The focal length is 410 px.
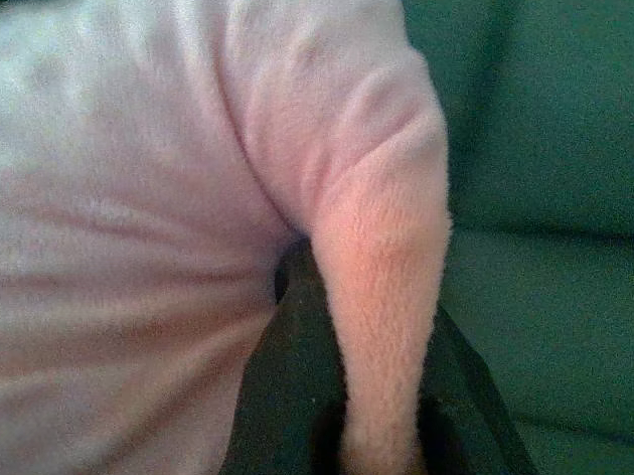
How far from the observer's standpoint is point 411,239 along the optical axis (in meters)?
0.063

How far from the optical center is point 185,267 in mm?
94

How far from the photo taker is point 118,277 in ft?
0.290

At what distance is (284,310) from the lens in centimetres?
6.9

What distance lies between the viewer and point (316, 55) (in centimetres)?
8.6

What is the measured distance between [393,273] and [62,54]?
89 millimetres

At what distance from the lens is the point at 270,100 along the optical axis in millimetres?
88

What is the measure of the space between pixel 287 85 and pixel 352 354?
0.189 ft

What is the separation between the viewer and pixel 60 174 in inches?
3.38

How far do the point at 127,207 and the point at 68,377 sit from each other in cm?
3.6

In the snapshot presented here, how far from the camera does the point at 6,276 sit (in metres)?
0.078

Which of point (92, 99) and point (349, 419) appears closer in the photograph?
point (349, 419)

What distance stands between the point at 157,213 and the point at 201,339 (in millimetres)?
30

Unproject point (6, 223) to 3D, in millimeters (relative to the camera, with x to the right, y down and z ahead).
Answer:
(-62, -3, 81)

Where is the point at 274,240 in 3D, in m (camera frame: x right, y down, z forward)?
(-0.010, 0.001, 0.096)

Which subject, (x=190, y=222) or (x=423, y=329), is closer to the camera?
(x=423, y=329)

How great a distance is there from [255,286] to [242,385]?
0.033 meters

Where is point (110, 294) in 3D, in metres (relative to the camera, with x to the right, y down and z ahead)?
(-0.044, 0.012, 0.087)

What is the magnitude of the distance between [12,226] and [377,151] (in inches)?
2.90

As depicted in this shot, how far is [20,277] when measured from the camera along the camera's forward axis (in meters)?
0.079
